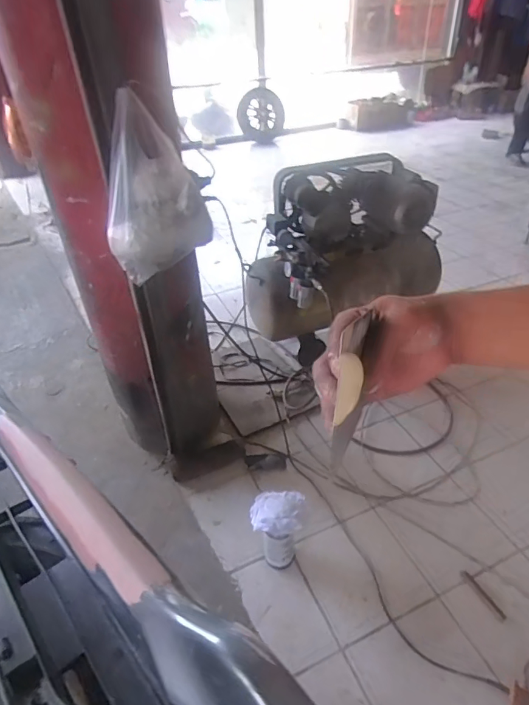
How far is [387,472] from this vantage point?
1608 mm

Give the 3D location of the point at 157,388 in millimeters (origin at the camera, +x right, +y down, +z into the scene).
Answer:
(-354, 118, 1514)

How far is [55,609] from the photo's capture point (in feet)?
1.334

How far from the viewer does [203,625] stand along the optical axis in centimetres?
33.0

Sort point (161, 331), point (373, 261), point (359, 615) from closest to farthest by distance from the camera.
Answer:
point (359, 615)
point (161, 331)
point (373, 261)

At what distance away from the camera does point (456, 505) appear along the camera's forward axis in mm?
1497

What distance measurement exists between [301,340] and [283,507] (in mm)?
1021

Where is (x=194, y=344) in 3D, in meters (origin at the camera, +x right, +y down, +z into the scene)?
(-0.234, -0.027, 1.522)

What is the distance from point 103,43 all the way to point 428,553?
1554mm

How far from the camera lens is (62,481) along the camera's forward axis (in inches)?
19.46

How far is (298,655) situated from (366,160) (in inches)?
73.10

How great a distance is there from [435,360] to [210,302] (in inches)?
92.17

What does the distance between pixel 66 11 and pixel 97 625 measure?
1056 millimetres

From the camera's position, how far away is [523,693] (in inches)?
41.58

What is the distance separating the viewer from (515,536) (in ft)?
4.655

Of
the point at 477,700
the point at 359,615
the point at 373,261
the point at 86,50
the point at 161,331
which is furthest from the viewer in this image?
the point at 373,261

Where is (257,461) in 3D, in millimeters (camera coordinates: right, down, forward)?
(-25, 394, 1644)

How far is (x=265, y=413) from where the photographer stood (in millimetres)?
1824

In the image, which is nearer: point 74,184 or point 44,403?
point 74,184

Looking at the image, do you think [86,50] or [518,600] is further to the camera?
[518,600]

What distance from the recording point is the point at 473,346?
0.381 meters

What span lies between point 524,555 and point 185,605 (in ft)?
4.500

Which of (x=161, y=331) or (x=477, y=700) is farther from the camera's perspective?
(x=161, y=331)
